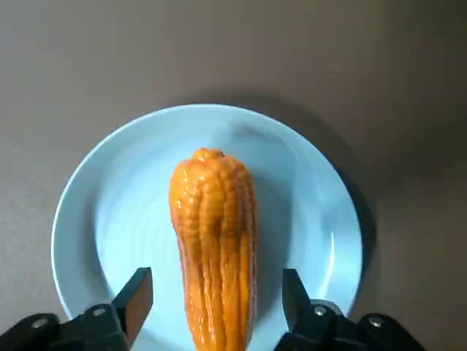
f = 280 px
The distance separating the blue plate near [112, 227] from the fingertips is 3.0 inches.
